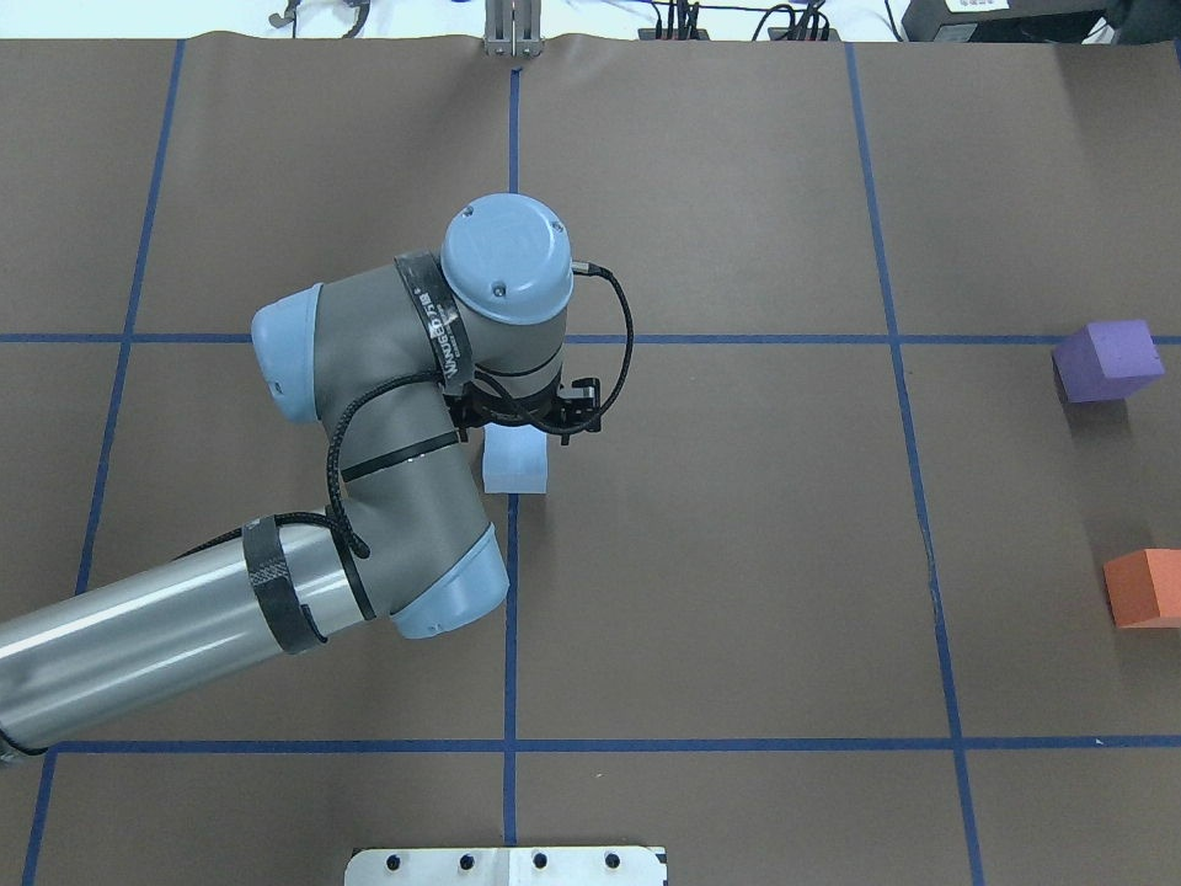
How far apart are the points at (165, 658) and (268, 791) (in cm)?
32.6
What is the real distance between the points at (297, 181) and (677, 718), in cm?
69.9
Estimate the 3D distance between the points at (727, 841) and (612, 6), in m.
1.06
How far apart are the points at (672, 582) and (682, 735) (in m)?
0.14
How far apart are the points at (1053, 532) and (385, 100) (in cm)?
85.4
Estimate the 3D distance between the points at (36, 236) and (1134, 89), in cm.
127.6
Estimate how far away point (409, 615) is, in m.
0.51
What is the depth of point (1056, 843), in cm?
73.6
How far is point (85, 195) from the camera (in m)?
0.95
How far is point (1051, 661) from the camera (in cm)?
79.2
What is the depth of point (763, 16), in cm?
114.0
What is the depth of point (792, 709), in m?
0.77
